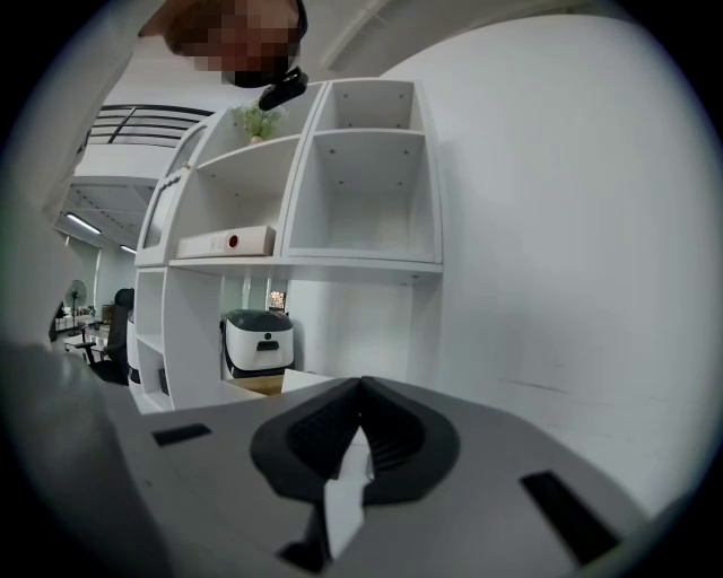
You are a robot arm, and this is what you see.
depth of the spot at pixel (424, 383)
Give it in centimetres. 30.7
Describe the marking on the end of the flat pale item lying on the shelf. a red round spot
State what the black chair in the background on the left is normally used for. sitting on
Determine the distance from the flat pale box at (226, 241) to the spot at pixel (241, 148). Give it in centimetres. 29.3
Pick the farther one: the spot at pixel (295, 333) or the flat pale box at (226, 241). spot at pixel (295, 333)
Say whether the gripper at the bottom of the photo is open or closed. closed, or nearly so
